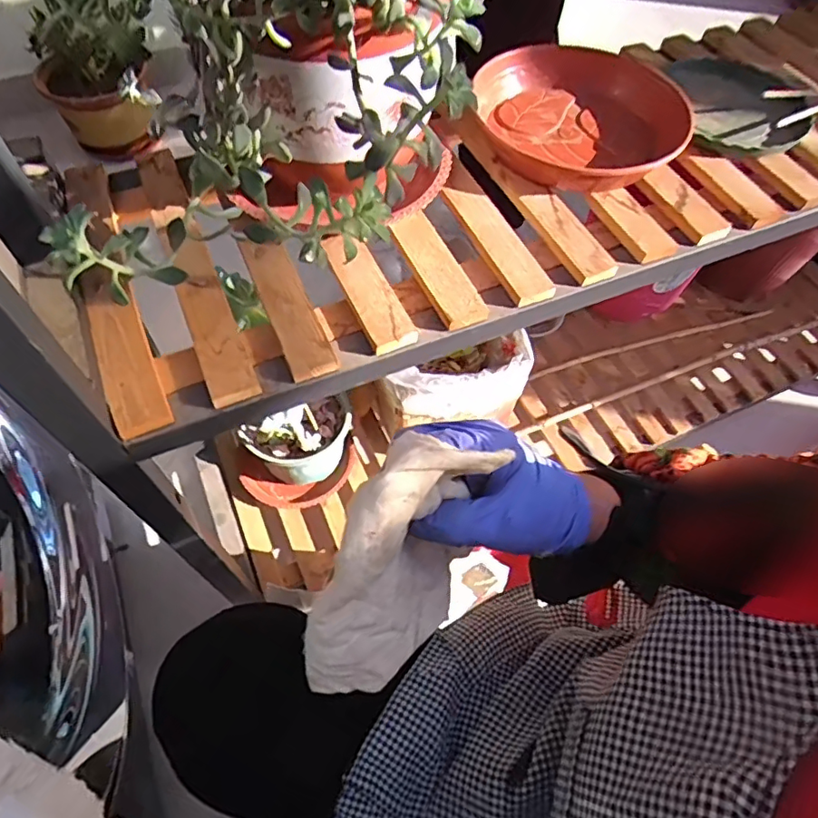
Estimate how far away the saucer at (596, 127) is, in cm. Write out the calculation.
Edge pixels: (473, 91), (693, 124)
Real size ≈ 18.6 cm
Size in pixels = √((693 - 473)² + (124 - 91)²) = 222 px
Focal length ≈ 550 px
Depth = focal length · real size / size in pixels = 550 · 18.6 / 222 = 46.1 cm
